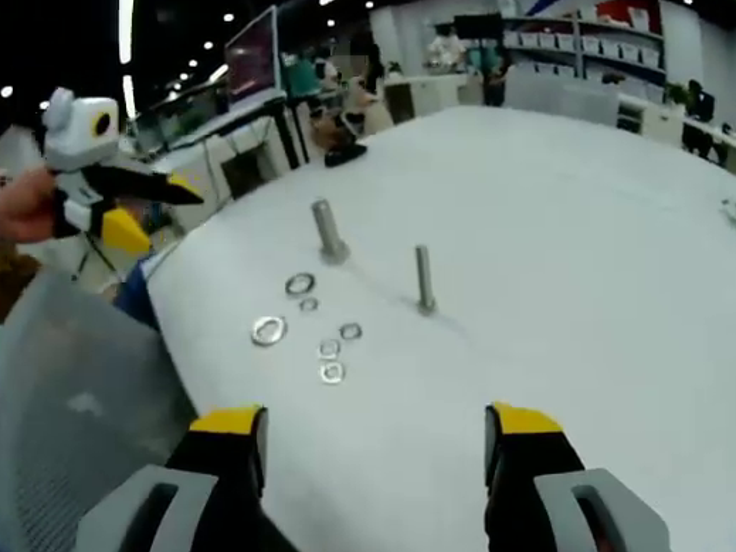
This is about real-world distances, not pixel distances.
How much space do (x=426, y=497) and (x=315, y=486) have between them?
0.07 meters

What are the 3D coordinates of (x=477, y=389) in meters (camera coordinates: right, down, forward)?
(0.073, 0.075, 0.181)

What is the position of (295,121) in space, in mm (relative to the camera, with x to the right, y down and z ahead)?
(-536, -1158, 2000)

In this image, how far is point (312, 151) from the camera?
7.116 ft

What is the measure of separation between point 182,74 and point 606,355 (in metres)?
5.42

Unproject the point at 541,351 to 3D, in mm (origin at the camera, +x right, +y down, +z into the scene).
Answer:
(126, 55, 189)

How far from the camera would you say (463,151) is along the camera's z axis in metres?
0.55

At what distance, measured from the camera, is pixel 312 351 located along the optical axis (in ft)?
0.78

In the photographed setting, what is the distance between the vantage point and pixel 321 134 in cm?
207.2

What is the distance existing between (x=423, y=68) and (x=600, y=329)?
4.52m

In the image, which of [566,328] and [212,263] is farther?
[212,263]

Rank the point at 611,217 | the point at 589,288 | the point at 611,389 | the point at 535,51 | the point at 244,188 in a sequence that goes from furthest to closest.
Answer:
the point at 535,51 → the point at 244,188 → the point at 611,217 → the point at 589,288 → the point at 611,389

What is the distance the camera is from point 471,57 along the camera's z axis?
2613 mm

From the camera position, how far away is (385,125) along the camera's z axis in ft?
6.81

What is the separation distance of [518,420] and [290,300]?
24.6 cm

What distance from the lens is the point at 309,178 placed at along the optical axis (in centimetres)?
58.1

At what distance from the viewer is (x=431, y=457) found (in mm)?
152

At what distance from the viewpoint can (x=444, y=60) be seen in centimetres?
300.6

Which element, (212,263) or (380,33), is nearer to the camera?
(212,263)

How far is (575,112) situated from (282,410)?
3.680 ft

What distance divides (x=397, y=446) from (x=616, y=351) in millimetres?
177

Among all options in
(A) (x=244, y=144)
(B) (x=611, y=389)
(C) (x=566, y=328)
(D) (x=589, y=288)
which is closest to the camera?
(B) (x=611, y=389)

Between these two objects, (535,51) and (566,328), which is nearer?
(566,328)
